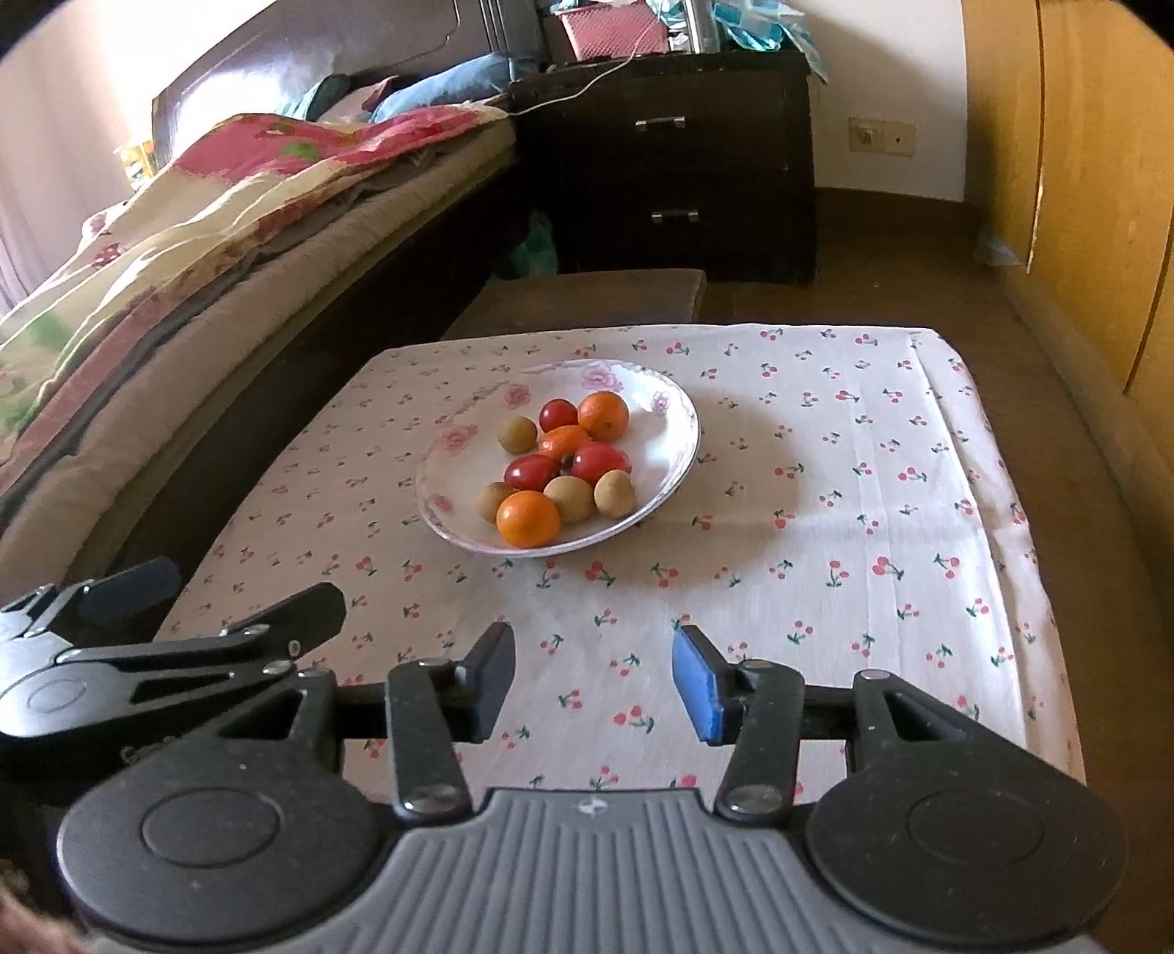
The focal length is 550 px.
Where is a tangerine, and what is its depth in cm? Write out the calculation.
Pixel: (527, 521)
Opposite edges: (496, 524), (558, 514)
Size in pixels = sqrt((558 - 496)**2 + (524 - 514)**2) = 63 px
Actual size ~ 3.5 cm
Distance = focal length * actual size / size in pixels = 550 * 3.5 / 63 = 30.6 cm
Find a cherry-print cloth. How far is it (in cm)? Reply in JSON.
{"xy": [845, 525], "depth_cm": 29.1}
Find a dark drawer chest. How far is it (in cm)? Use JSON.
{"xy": [682, 160], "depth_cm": 87.1}
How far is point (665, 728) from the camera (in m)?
0.240
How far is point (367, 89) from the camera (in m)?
0.998
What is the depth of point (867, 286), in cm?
99.2
